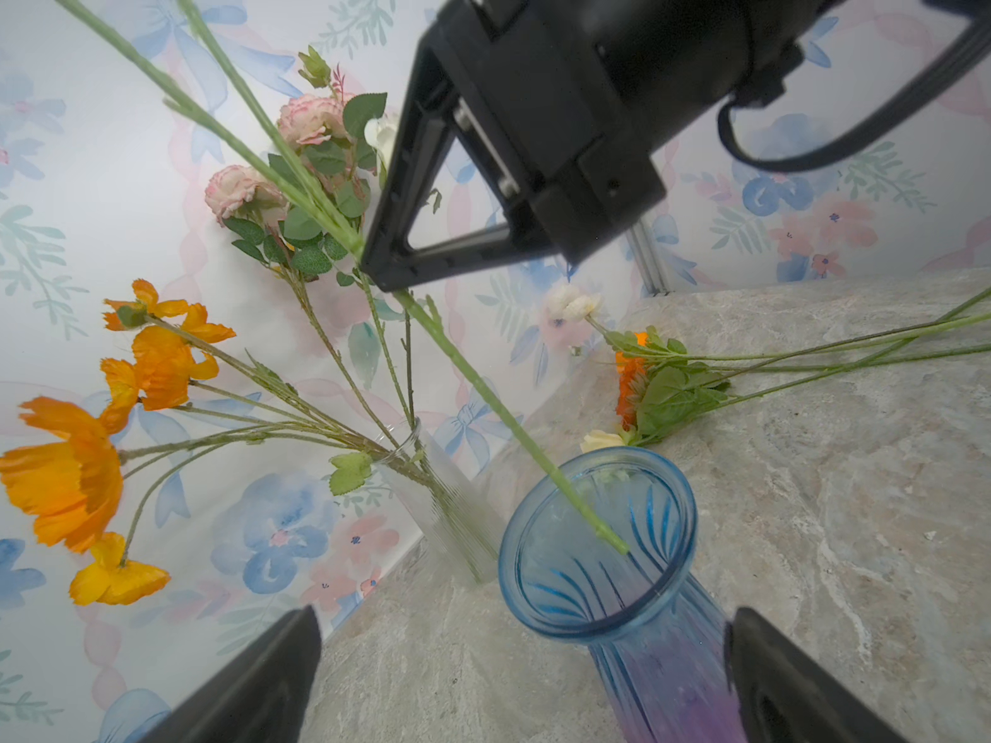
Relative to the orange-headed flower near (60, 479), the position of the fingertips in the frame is lower.
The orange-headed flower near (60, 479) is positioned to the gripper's left.
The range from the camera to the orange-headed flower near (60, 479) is 7.3 inches.
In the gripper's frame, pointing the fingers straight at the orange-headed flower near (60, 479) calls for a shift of 7.9 inches to the left and 1.2 inches down.
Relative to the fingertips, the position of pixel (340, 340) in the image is higher.
